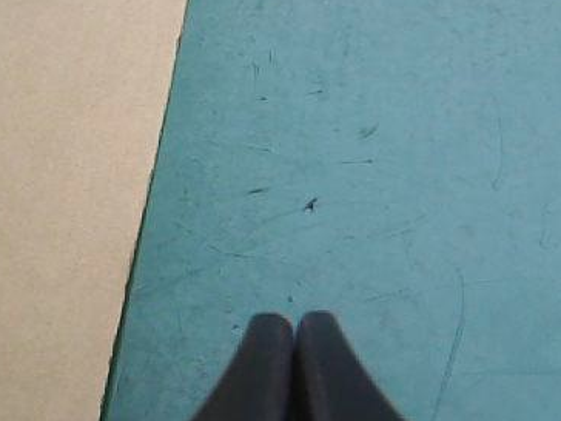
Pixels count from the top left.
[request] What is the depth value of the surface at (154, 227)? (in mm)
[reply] Approximately 250 millimeters.
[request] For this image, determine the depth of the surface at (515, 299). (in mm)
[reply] Roughly 241 millimeters from the viewpoint.
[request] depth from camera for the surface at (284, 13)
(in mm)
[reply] About 273 millimeters from the camera.
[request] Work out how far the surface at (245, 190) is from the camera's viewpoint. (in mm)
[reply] Estimated at 254 millimeters.
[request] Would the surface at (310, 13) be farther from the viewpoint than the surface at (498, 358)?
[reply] Yes
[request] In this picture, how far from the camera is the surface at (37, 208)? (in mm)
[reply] About 251 millimeters.
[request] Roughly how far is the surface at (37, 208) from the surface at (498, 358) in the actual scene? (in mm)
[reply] ~154 millimeters
